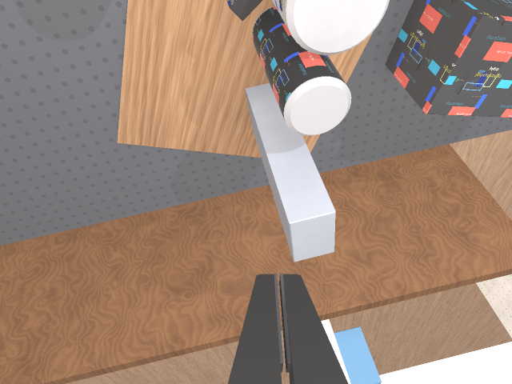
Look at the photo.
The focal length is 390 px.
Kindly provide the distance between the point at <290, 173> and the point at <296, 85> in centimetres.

7.9 centimeters.

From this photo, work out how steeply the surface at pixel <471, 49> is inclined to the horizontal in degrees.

0°.

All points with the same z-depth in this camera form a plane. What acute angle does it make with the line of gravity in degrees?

41°.

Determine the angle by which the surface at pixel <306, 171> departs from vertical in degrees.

0°.

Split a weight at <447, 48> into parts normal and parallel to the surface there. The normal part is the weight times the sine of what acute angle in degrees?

0°.

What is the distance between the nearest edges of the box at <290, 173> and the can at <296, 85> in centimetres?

2.8 centimeters.

